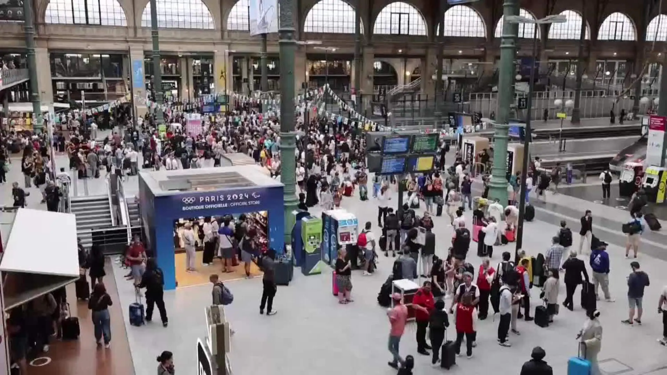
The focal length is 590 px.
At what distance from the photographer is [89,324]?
38.4ft

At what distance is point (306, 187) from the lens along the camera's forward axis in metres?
21.8

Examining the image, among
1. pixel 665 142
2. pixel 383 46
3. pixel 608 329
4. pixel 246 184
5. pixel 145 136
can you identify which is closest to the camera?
pixel 608 329

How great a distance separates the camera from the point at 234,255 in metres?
15.0

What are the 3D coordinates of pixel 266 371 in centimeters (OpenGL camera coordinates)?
(-109, -300, -962)

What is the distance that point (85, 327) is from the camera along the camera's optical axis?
11.6 m

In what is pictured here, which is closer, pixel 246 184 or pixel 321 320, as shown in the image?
pixel 321 320

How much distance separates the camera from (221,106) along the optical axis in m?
39.7

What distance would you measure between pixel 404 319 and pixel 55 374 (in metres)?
5.76

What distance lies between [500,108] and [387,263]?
752 centimetres

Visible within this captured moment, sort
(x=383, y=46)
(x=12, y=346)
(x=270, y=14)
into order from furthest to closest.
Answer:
(x=383, y=46) > (x=270, y=14) > (x=12, y=346)

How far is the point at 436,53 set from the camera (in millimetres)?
57906

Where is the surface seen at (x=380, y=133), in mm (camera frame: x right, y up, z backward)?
(1610, 1834, -20047)

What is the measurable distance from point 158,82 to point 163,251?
23523 millimetres

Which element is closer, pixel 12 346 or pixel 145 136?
pixel 12 346

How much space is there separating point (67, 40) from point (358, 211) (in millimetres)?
37354

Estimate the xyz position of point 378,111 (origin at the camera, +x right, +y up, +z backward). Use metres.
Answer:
(3.43, 5.81, -45.38)

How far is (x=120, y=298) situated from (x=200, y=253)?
11.4 feet

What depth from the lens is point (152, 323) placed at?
1166 cm

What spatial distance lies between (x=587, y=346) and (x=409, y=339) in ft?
10.6

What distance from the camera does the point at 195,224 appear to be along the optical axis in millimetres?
17344

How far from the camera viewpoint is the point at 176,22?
51844 mm
